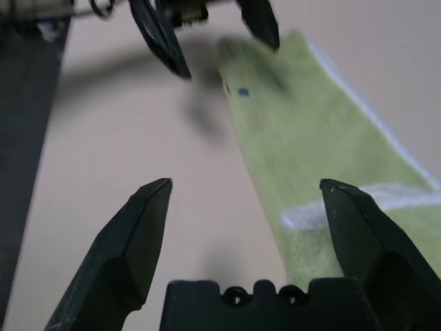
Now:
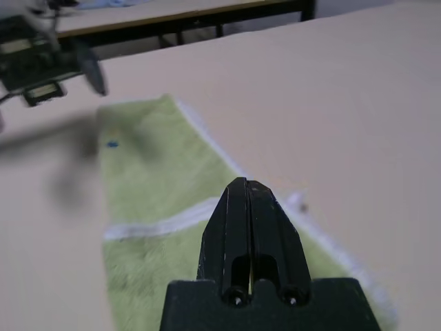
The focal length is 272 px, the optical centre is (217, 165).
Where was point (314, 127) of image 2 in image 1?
out of view
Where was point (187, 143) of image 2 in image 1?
[331, 103]
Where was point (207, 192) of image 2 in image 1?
[368, 175]
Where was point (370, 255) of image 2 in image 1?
out of view
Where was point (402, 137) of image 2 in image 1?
out of view
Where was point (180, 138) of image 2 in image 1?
[322, 95]
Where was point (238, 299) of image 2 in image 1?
on the gripper
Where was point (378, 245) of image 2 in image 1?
out of view
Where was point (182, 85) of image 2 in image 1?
[308, 19]
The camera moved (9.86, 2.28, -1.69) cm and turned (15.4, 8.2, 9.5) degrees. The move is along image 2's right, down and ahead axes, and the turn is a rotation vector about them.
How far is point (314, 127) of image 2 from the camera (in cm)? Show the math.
Match in image 1: out of view, so can't triangulate
Depth by eye ≈ 31.6 cm
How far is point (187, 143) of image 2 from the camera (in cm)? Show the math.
Match in image 1: (331, 103)
Lens distortion: small
Without the rotation = (331, 103) rotated by (-15.4, -8.2, -9.5) degrees = (280, 165)
Parallax in x = 280 - 187 = 93 px
Pixels from centre = 280 - 217 = 63 px
Depth = (focal length · move right - pixels from centre · move ahead) / parallax = (272 · 9.86 - 63 · (-1.69)) / 93 = (2681.92 - (-106.47)) / 93 = 2788.39 / 93 = 30.0 cm
